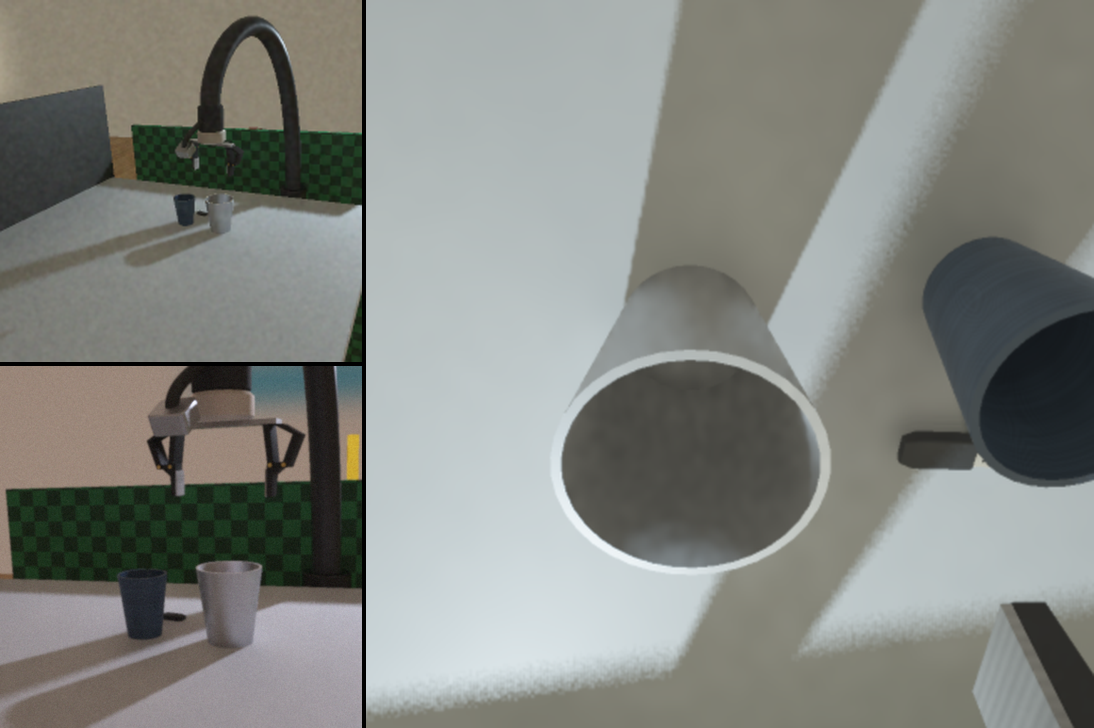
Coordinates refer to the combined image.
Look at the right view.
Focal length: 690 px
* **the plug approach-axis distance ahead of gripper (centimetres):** 18
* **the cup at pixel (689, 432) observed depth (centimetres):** 27
